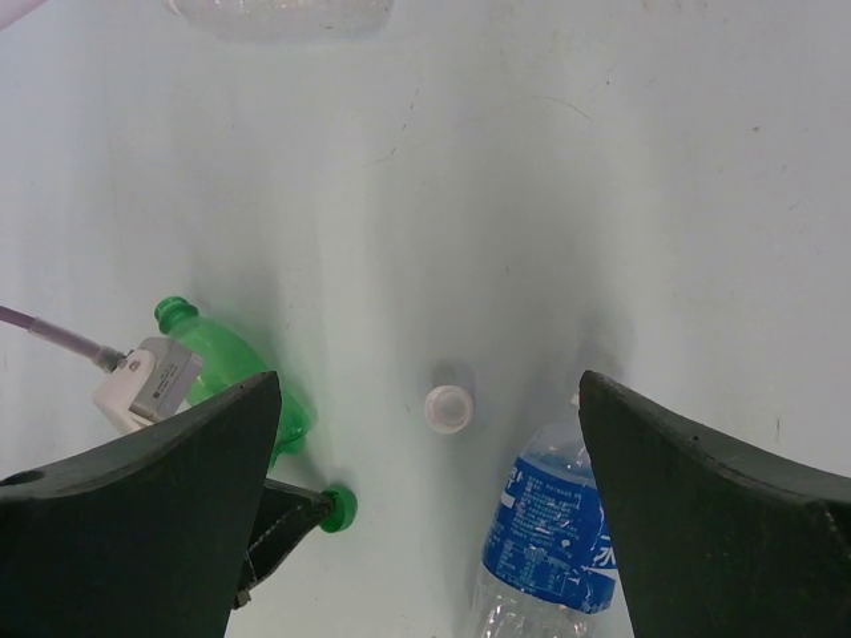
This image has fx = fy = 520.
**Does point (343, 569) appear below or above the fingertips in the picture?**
below

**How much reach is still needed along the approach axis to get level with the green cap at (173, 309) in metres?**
0.185 m

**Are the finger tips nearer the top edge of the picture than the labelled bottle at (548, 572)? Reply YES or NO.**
YES

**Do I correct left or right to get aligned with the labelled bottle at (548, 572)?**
right

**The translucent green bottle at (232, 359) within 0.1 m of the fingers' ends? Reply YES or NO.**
NO

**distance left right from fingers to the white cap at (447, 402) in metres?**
0.012 m to the right

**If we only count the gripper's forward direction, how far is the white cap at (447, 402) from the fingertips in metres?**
0.094 m

